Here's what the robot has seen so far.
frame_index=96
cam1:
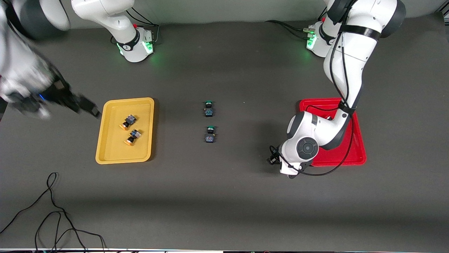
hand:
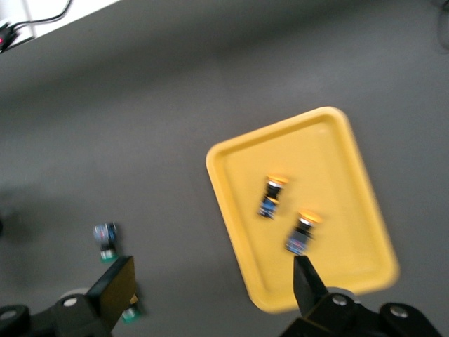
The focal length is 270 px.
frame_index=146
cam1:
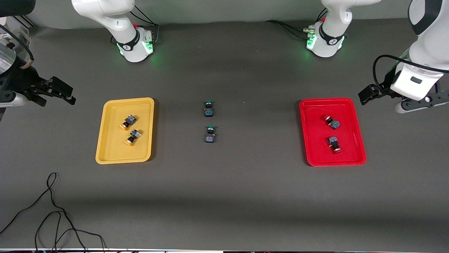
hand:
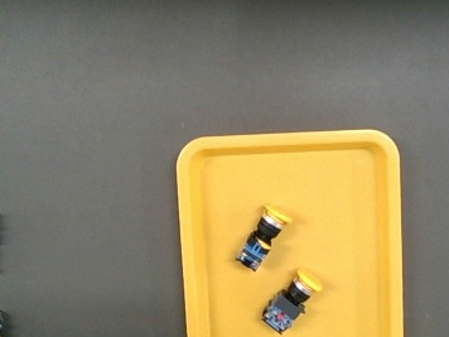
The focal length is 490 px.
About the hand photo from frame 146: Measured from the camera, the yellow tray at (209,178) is 619 mm away.
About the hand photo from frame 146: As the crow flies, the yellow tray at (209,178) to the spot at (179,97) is 108 mm.
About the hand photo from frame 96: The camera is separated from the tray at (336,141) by 496 mm.
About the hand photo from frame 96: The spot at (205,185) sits 554 mm from the camera.
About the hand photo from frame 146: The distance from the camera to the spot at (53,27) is 633 mm.
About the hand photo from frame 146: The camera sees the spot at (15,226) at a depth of 649 mm.
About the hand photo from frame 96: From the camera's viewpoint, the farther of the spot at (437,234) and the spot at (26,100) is the spot at (26,100).
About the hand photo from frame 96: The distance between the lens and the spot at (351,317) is 95 mm.
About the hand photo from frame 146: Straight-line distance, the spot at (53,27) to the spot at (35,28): 23 mm.
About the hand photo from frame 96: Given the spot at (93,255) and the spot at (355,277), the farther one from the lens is the spot at (93,255).
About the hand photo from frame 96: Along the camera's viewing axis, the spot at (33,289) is 655 mm out.
